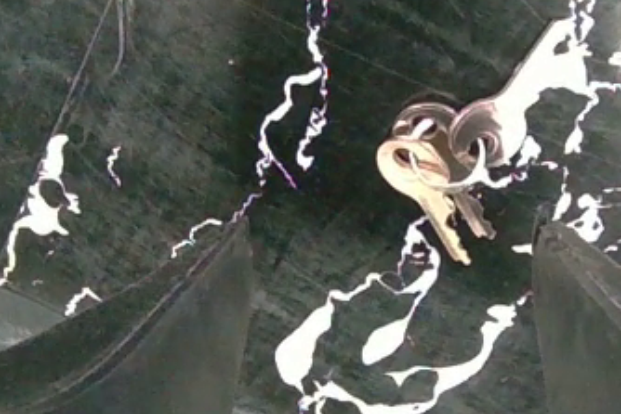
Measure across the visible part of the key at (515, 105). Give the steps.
Physical span: about 3.0 cm
Edge pixels: (465, 153), (580, 45)
Apparent span = sqrt((580 - 465)^2 + (153 - 45)^2) = 158 px
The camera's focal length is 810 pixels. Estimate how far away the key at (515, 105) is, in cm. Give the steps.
Distance = focal length * physical span / apparent span = 810 * 3.0 / 158 = 15.4 cm
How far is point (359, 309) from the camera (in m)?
0.176
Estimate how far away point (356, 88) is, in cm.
15.2
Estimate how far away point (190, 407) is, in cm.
10.5
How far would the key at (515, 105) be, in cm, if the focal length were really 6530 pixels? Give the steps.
Distance = focal length * physical span / apparent span = 6530 * 3.0 / 158 = 124.0 cm
